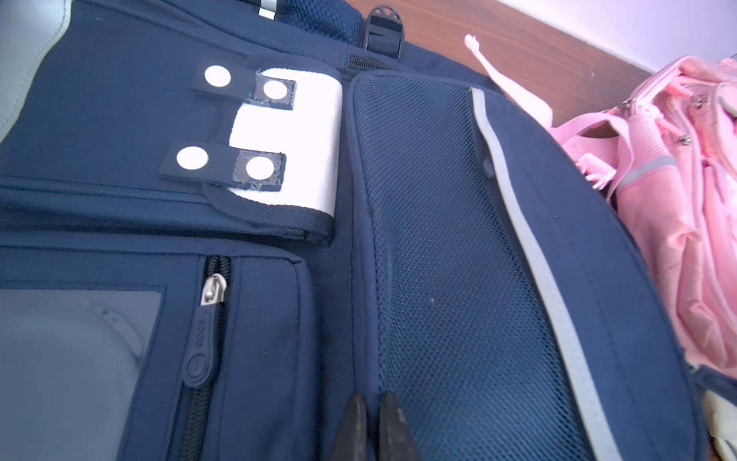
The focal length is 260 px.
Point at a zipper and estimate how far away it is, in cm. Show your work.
Pixel: (203, 349)
Edge pixels: (185, 355), (219, 362)
Size in the image = sqrt((219 - 185)^2 + (362 - 355)^2) = 35 px
True size ≈ 1.5 cm
Distance = focal length * true size / size in the image = 260 * 1.5 / 35 = 11.1 cm
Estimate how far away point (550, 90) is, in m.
0.35
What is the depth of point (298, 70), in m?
0.19
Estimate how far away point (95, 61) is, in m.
0.16
